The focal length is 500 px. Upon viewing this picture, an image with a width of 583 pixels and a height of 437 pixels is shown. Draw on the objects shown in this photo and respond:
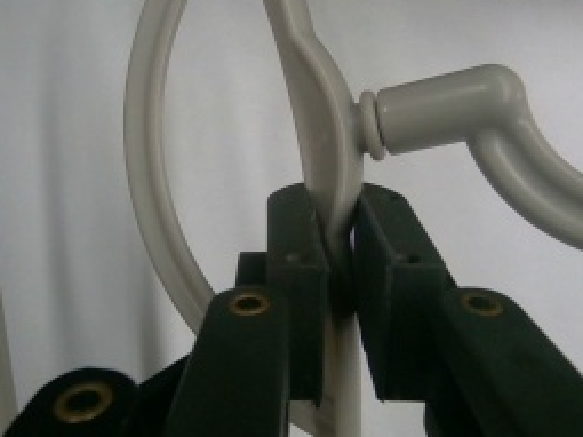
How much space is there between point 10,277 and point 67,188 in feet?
0.14

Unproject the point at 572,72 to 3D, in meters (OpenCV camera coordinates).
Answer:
(0.186, -0.097, 0.327)

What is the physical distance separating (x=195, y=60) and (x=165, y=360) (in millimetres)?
149

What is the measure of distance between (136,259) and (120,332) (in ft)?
0.10

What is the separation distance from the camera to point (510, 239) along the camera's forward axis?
0.882 feet

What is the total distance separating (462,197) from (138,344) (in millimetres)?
180

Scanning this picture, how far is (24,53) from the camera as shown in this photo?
23.2cm

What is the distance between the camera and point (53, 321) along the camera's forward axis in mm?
199

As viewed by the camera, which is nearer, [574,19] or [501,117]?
[501,117]

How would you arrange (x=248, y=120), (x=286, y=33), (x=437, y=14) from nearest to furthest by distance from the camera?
(x=286, y=33) < (x=248, y=120) < (x=437, y=14)

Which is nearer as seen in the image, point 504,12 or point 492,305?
point 492,305

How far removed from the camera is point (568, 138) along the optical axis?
0.30 m

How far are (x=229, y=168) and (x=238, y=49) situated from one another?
70mm

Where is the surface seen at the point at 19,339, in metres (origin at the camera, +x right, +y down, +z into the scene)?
(-0.106, 0.047, 0.194)

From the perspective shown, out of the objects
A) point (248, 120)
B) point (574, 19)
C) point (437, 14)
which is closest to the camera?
point (248, 120)

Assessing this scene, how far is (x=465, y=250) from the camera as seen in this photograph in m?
0.26

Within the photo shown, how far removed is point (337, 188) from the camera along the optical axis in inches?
3.61

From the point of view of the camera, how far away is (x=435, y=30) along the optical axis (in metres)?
0.31

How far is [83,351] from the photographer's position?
0.650 feet

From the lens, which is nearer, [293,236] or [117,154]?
[293,236]

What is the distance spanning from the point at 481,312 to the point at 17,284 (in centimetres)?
19.0

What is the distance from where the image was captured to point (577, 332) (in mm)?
260

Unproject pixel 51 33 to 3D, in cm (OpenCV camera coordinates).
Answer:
(-11.8, -9.1, 23.9)
